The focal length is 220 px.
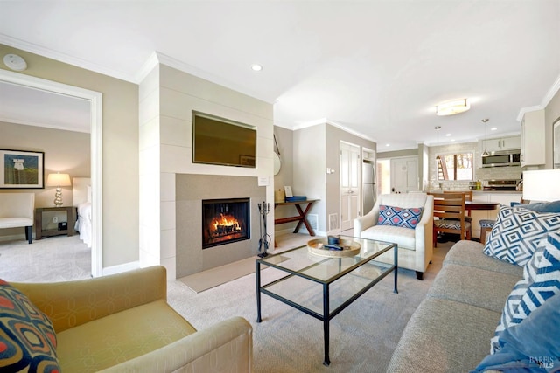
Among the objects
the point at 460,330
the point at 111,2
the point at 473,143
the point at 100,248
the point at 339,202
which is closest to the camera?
the point at 460,330

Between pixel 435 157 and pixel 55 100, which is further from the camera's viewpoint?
pixel 435 157

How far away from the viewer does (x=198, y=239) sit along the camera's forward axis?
8.78 feet

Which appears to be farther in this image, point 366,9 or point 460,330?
point 366,9

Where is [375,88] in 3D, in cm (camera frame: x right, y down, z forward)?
(139, -142, 324)

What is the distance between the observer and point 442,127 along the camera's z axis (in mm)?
5301

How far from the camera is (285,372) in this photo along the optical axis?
1.24m

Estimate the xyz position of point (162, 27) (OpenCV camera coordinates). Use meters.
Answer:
(-1.05, -1.42, 1.99)

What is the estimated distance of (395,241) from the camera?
254 cm

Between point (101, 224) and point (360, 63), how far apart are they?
349 centimetres

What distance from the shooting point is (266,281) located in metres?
2.35

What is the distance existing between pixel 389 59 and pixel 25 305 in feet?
10.7

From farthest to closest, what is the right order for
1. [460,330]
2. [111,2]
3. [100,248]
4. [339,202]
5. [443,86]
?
[339,202] → [443,86] → [100,248] → [111,2] → [460,330]

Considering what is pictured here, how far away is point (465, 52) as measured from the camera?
2.37 m

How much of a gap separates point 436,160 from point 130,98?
323 inches

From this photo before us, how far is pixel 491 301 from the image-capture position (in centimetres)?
110

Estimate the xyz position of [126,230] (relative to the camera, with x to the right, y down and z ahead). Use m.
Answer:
(-1.87, 0.53, 2.71)

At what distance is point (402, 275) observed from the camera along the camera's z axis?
8.20ft

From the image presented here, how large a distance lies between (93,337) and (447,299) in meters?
1.65

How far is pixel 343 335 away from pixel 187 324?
1060 mm

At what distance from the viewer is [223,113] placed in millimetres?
2939

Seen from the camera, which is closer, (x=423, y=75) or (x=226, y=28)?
(x=226, y=28)

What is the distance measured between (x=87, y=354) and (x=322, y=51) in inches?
110
